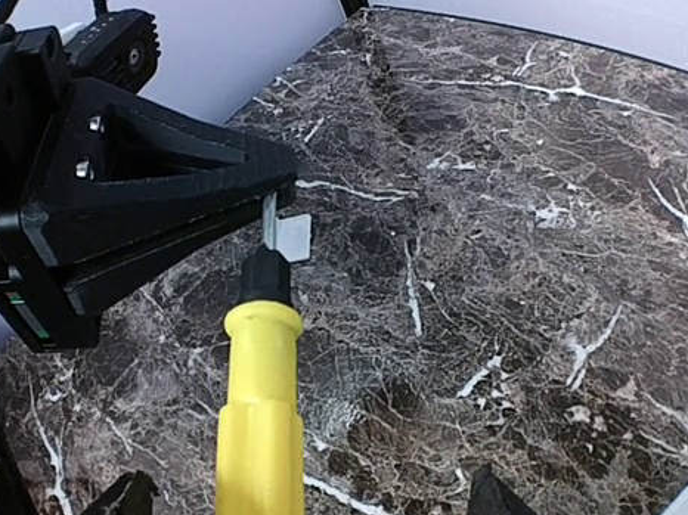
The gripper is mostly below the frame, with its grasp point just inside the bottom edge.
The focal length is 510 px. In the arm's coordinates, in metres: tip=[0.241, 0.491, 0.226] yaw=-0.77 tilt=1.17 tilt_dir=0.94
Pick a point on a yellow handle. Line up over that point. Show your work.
Yellow handle: at (260, 498)
Where the gripper would land: (309, 504)
Gap right in the image ≈ -0.008 m
Gap up in the image ≈ 0.000 m
Image right, in the arm's axes = (cos(yaw), sin(yaw)) = (cos(-0.77), sin(-0.77)) = (0.718, -0.696)
Image up, in the arm's axes = (-sin(yaw), cos(yaw)) = (0.696, 0.718)
Move = gap right · image right + gap up · image up = -0.008 · (0.718, -0.696) + 0.000 · (0.696, 0.718) = (-0.006, 0.006) m
New position = tip + move = (0.241, 0.491) + (-0.006, 0.006) = (0.235, 0.497) m
Length of the move = √((-0.006)² + 0.006²) = 0.008 m
Lined up to begin with (within 0.02 m)? 0.008 < 0.02, so yes
